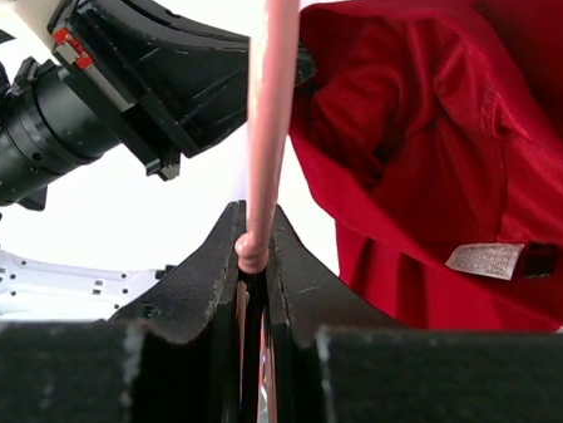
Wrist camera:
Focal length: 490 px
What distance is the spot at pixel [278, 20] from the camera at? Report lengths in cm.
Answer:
Approx. 7 cm.
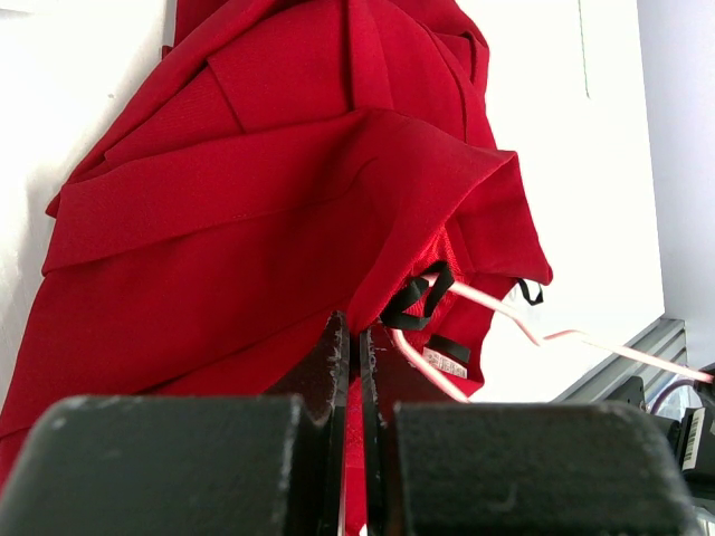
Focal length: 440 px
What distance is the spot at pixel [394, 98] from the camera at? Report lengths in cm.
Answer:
Approx. 24 cm.
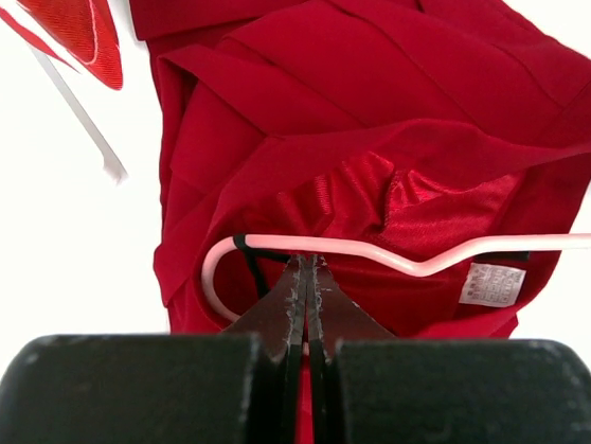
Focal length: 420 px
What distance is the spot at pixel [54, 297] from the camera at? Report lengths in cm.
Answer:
Approx. 31 cm.
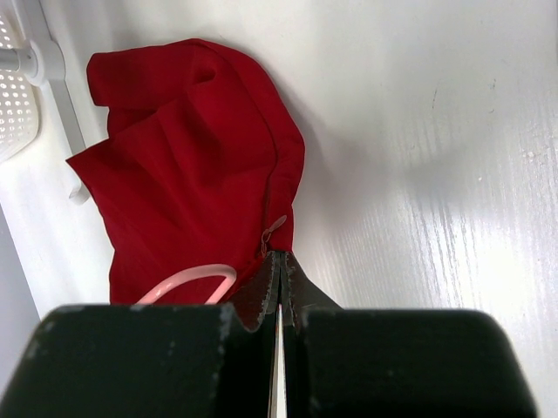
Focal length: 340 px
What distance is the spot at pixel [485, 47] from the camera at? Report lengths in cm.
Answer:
Approx. 20 cm.
